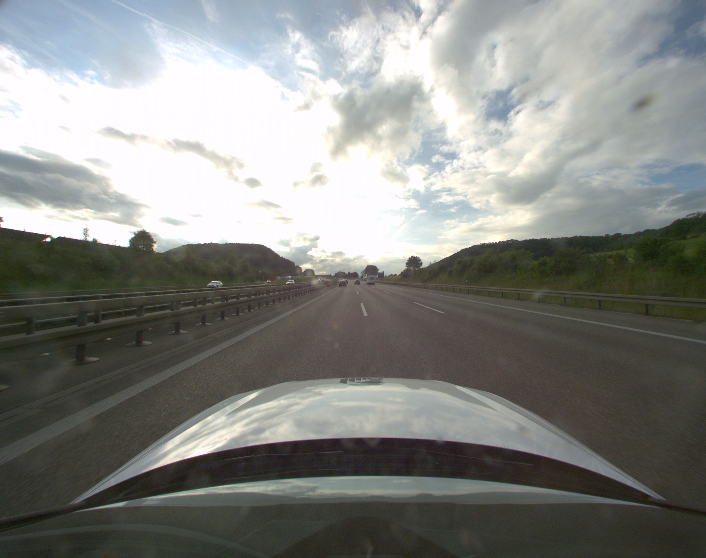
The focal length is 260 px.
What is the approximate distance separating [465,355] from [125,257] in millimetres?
52219

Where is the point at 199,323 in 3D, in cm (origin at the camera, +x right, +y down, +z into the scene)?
(-530, 152, 882)

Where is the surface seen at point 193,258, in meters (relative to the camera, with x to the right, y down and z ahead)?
(-40.42, -4.46, 64.79)

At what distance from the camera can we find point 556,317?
31.9 ft

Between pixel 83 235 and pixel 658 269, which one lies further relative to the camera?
pixel 83 235

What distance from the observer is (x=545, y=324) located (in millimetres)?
8329

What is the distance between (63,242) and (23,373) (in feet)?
171

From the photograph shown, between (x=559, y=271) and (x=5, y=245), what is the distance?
183 ft

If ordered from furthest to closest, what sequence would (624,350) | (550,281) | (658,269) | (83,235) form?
(83,235) > (550,281) > (658,269) > (624,350)

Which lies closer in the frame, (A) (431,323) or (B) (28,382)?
(B) (28,382)

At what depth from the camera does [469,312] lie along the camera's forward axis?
11481 mm

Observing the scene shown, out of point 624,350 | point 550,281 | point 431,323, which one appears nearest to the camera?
point 624,350

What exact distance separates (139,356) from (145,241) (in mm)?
54650

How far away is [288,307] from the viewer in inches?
581

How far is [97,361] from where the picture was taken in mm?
4930

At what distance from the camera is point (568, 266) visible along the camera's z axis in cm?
2196

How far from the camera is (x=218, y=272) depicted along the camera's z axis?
256 ft

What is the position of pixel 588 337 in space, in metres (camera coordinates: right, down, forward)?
(5.72, 1.46, 6.56)

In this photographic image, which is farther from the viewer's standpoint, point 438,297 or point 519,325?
point 438,297

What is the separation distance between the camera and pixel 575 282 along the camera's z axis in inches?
755

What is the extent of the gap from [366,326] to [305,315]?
3747 millimetres

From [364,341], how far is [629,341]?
603cm

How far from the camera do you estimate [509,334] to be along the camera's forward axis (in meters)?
6.96
